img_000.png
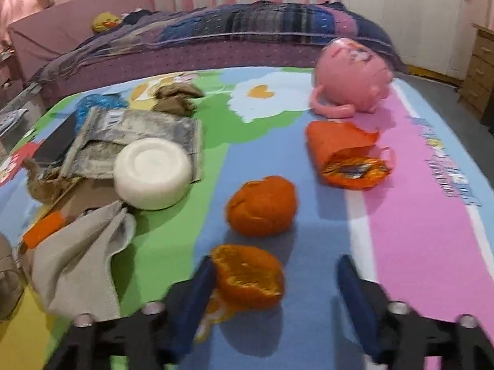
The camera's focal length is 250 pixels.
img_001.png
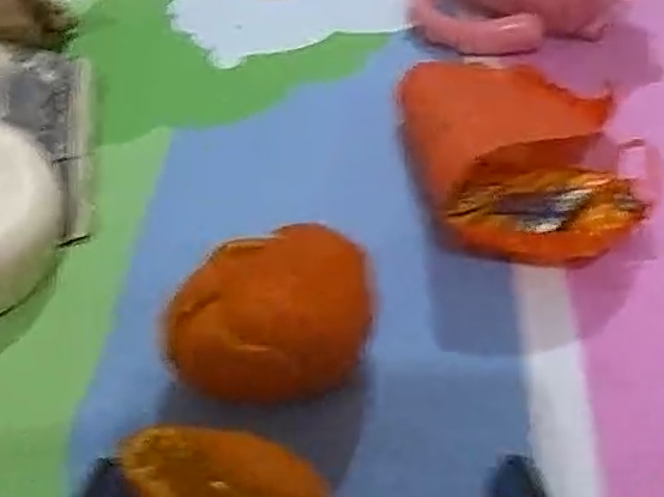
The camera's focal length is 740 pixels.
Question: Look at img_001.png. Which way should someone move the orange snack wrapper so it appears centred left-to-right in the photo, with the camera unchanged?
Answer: Left

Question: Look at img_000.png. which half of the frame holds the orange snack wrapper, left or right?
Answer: Right

